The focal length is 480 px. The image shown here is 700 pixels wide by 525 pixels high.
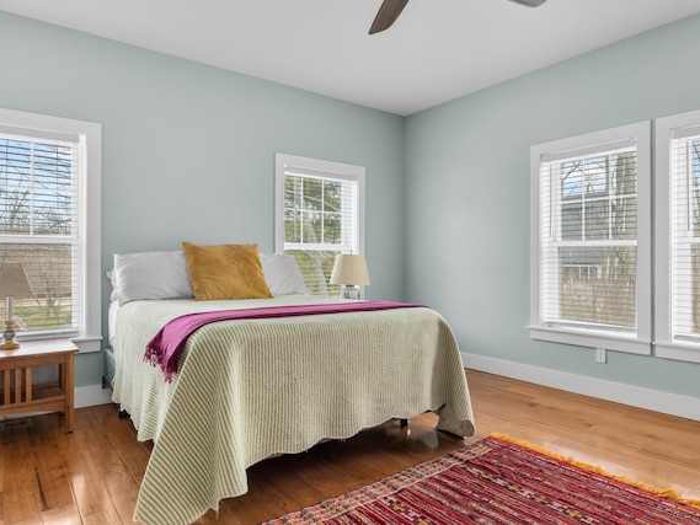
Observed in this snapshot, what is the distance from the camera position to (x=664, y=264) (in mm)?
3300

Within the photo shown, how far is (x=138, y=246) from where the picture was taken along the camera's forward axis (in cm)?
373

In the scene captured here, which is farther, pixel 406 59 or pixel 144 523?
pixel 406 59

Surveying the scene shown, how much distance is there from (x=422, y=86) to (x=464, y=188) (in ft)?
3.49

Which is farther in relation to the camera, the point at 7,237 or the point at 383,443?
the point at 7,237

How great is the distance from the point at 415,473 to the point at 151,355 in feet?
4.51

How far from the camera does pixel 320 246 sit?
15.7 ft

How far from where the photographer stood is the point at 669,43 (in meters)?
3.27

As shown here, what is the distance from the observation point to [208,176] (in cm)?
405

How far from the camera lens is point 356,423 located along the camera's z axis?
239cm

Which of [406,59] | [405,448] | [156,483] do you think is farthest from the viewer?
[406,59]

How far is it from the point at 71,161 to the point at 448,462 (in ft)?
10.7

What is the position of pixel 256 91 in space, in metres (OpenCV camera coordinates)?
(-0.84, -1.54, 4.33)

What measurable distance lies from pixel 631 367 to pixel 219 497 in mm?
3061

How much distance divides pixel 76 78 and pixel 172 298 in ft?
5.68

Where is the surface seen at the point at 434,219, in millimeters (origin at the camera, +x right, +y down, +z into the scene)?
(908, -460, 5078)

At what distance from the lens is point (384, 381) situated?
2529 mm

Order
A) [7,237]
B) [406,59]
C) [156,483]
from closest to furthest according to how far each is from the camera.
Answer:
1. [156,483]
2. [7,237]
3. [406,59]

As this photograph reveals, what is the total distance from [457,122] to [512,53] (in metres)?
1.09

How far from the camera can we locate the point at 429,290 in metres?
5.13

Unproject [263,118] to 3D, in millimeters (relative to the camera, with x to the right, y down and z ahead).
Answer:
(-781, -1309, 4367)

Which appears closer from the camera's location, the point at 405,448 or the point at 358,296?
the point at 405,448

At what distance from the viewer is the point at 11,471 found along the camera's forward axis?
2.38 m
